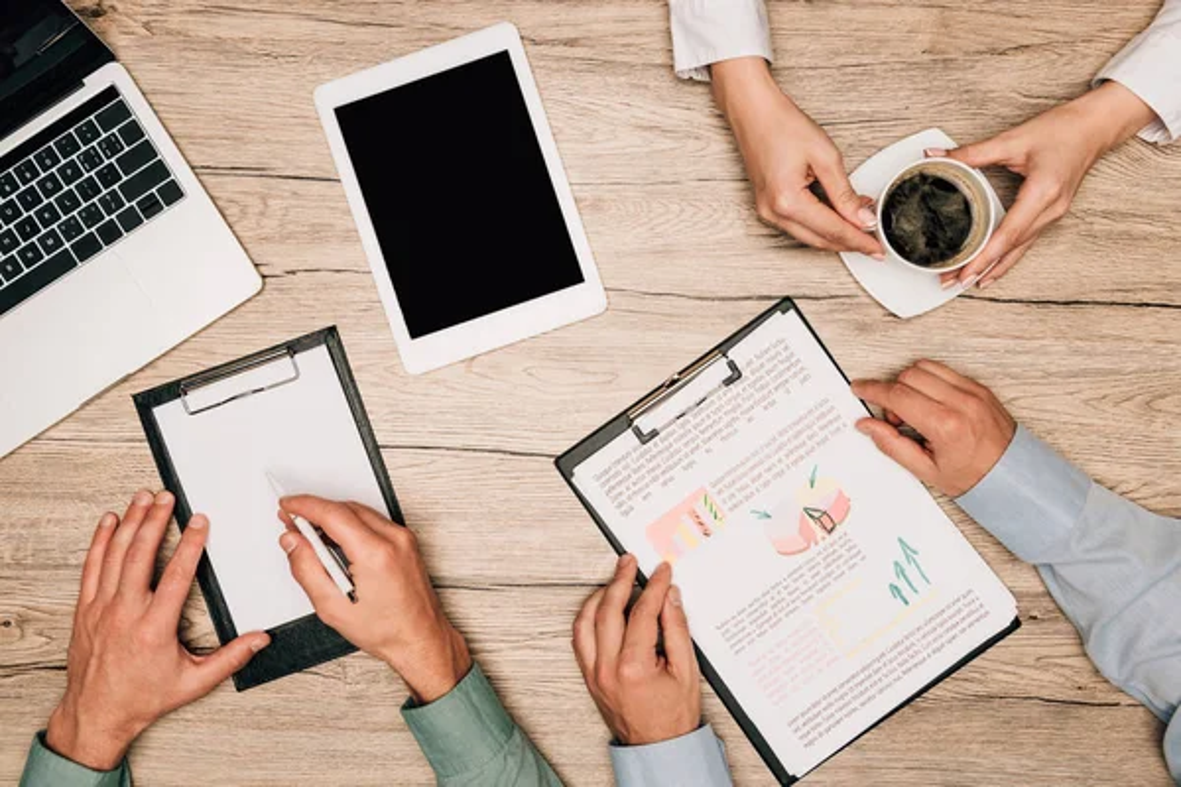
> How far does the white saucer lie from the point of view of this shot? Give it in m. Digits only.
0.987
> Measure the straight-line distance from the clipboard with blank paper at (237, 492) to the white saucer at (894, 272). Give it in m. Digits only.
0.544
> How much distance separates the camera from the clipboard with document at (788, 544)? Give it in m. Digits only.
0.993
